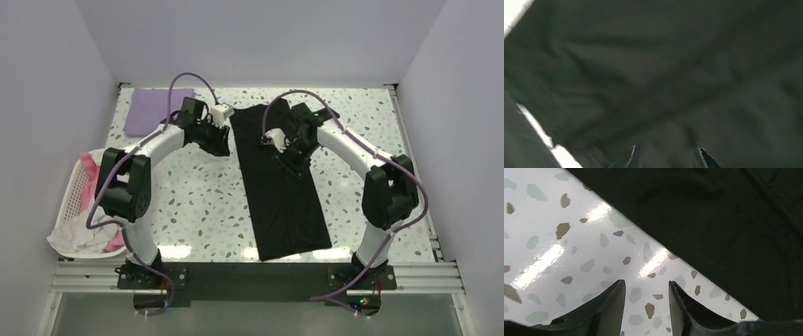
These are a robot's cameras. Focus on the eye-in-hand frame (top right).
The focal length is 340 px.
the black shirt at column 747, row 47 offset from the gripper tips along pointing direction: 8.5cm
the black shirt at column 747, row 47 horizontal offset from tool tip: 5.1cm right
